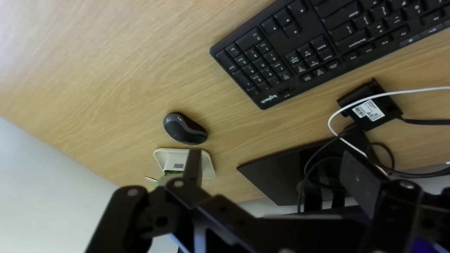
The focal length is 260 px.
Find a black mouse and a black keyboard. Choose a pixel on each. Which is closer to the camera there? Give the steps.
Black mouse: at (184, 128), depth ≈ 51.6 cm
Black keyboard: at (309, 38), depth ≈ 34.6 cm
Compare the depths: 34.6 < 51.6
Closer: black keyboard
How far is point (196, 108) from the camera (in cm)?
51.1
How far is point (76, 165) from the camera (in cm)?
83.8
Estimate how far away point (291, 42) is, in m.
0.354
